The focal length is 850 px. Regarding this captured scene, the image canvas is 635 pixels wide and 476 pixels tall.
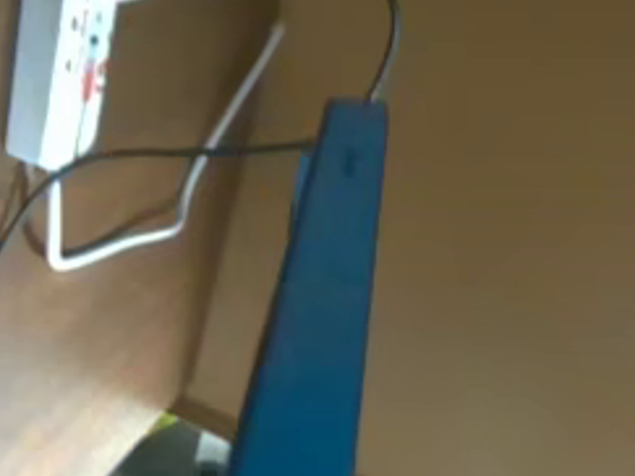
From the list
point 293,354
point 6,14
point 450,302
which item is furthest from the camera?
point 450,302

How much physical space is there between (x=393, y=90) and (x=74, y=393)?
0.40 m

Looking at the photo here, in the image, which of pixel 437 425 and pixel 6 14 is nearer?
pixel 6 14

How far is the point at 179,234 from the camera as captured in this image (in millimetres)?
775

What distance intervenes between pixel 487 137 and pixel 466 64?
2.74 inches

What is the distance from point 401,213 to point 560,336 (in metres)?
0.19

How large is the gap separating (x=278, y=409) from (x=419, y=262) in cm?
77.8

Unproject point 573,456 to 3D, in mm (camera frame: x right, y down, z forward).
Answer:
(258, 220, 855)

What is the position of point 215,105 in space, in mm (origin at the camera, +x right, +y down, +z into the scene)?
(-91, -117, 754)

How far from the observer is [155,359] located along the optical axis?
32.97 inches

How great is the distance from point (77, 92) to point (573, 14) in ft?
1.49

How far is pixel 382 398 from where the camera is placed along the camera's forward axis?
0.91 m

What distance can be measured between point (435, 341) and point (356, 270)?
79.0cm

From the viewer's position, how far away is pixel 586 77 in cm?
74.3

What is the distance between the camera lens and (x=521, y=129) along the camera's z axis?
777 mm

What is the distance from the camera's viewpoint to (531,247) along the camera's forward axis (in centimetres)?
80.5

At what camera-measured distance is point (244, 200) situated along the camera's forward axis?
2.959ft

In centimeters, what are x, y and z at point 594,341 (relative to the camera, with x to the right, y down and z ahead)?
(26.3, 9.9, 81.0)

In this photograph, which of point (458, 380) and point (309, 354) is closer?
point (309, 354)

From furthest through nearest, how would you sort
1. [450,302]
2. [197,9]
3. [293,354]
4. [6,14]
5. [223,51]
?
[450,302]
[223,51]
[197,9]
[6,14]
[293,354]

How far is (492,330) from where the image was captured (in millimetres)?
844

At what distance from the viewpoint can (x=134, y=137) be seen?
0.62m

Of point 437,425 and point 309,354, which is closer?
point 309,354
